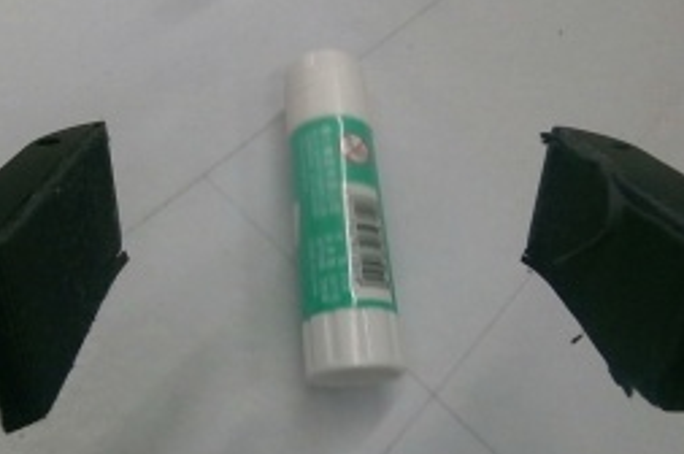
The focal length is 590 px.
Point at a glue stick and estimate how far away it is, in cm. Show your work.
Location: (342, 217)
Edges: (296, 221), (382, 211)
Apparent span = √((382 - 296)² + (221 - 211)²) = 87 px
Physical span ≈ 2.3 cm
Depth = focal length × physical span / apparent span = 590 × 2.3 / 87 = 15.6 cm
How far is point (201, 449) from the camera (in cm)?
14.6
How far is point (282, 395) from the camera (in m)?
0.15
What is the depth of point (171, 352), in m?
0.16
